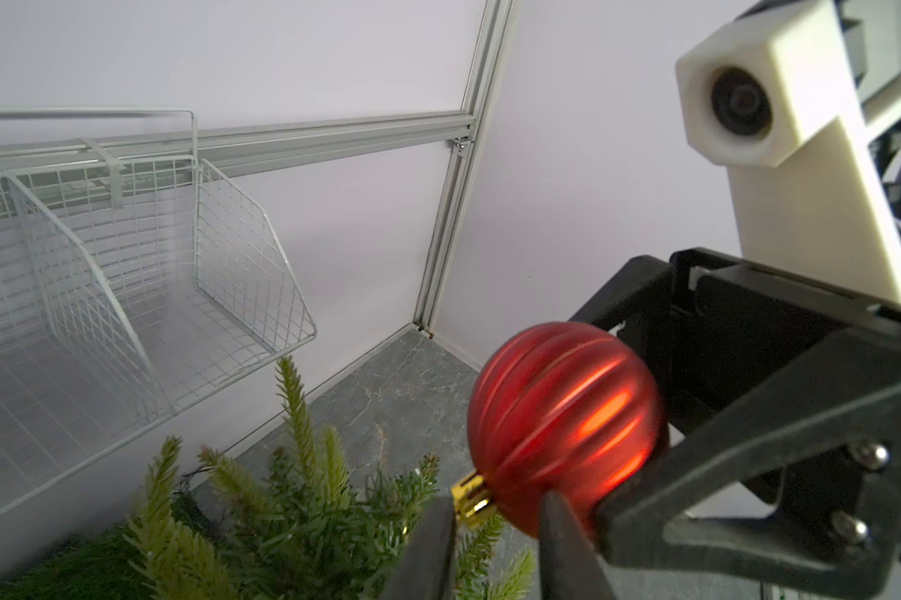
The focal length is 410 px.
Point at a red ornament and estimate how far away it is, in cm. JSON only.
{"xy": [565, 417], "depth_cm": 9.6}
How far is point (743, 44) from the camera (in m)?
0.09
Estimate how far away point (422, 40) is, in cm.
52.2
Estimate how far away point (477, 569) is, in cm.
22.6
